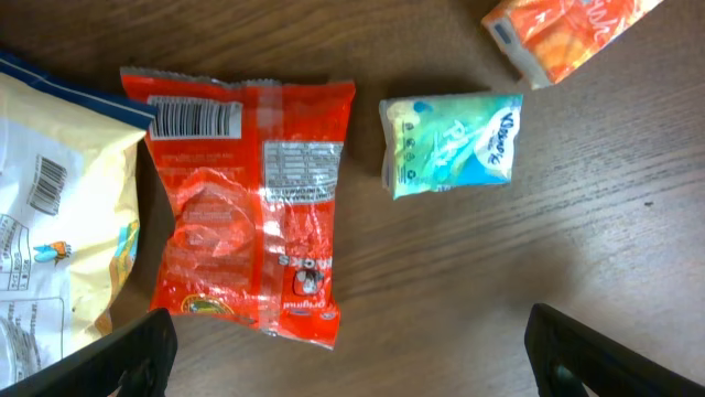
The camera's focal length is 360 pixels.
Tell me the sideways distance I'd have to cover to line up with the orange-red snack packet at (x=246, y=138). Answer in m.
Left 0.050 metres.
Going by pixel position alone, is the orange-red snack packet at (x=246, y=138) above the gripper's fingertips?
Yes.
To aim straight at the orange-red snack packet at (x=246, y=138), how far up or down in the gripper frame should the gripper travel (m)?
Up 0.023 metres.
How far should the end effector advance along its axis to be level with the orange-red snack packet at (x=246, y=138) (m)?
0.094 metres.
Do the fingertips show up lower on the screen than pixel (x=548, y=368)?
No.
